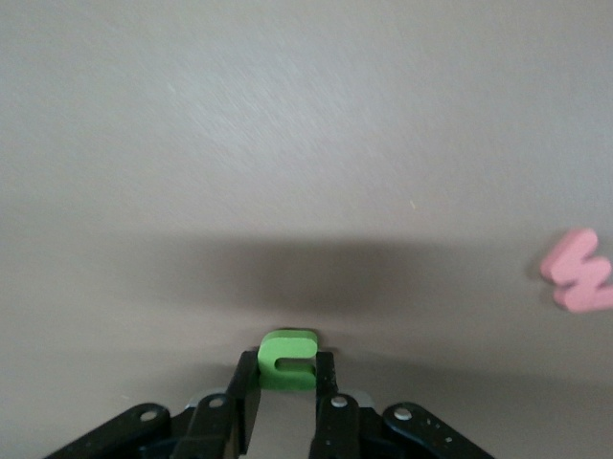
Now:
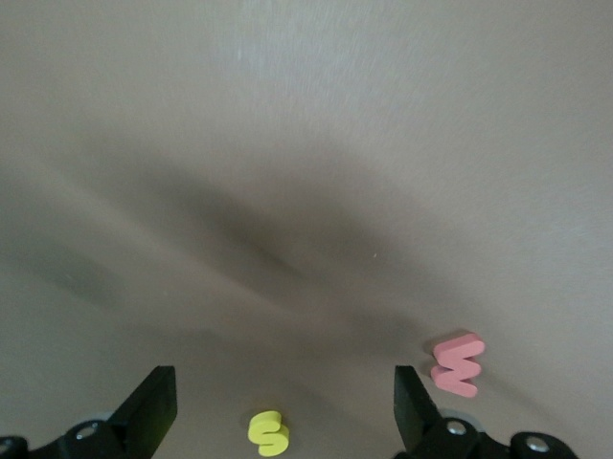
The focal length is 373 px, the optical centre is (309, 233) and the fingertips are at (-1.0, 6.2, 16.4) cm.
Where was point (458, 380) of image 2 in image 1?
[592, 289]
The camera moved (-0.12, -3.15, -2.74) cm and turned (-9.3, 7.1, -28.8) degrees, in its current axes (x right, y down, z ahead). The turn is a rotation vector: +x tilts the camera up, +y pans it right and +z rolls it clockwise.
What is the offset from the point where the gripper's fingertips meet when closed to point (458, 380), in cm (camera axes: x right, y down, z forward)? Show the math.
Match in image 1: (592, 289)
Lens distortion: small
Corrected for the turn = (592, 289) rotated by (9.3, -7.1, 28.8) degrees = (479, 333)
Shift in y = 333 - 380 = -47 px
Pixels from centre = 333 - 233 = 100 px
Depth = (focal length * move down - pixels from centre * move ahead) / shift = (373 * (-3.15) - 100 * (-2.74)) / (-47) = (-1174.95 - (-274)) / (-47) = -900.95 / (-47) = 19.2 cm
Right of the camera = (x - centre x) * depth / focal length = (458 - 309) * 19.2 / 373 = 7.7 cm
Down from the camera = (y - centre y) * depth / focal length = (380 - 233) * 19.2 / 373 = 7.6 cm
From the fingertips = (right, down, depth) - fingertips = (7.7, 7.6, 19.2) - (-1.0, 6.2, 16.4) = (8.7, 1.4, 2.8) cm
Is that point where the fingertips would close? no
